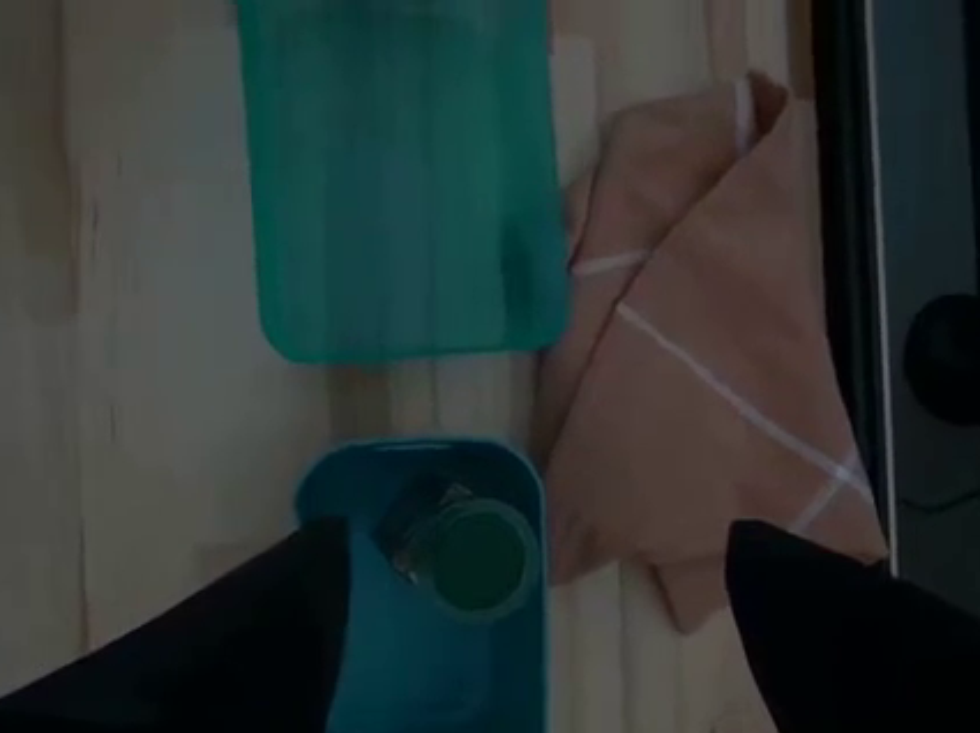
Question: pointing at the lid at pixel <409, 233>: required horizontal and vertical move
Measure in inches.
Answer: left 1.8 / up 0.4

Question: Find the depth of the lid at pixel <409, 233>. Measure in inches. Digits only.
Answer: 14.5

